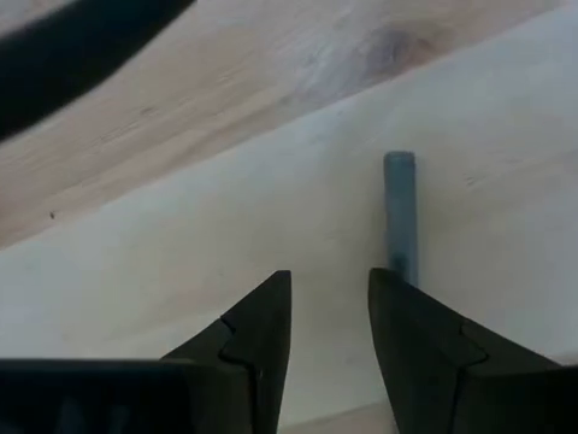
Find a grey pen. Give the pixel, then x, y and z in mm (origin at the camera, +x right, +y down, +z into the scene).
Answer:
[401,217], at (32, 0, 109)

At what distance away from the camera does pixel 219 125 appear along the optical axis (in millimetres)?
118

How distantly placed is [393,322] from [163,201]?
0.080 m

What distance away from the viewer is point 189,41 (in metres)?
0.117

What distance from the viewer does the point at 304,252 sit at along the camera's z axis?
117 millimetres

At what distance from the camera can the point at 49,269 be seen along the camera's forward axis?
5.44 inches

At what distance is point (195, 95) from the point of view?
11.8 centimetres

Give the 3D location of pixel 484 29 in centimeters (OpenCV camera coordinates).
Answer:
(5.0, -4.8, 9.9)

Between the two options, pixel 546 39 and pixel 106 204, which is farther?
pixel 106 204

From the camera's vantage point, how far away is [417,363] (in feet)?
0.233

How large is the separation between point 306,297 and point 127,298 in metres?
0.062

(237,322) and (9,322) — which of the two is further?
(9,322)

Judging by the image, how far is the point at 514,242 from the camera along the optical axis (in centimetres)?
10.4

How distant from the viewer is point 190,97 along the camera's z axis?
0.389ft

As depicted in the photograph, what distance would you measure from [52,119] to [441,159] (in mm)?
124

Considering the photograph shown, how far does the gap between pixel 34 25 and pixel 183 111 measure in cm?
5.9

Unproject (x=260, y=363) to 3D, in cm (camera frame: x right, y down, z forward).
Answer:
(-0.5, 2.5, 6.5)

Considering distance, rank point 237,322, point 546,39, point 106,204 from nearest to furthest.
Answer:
point 237,322, point 546,39, point 106,204
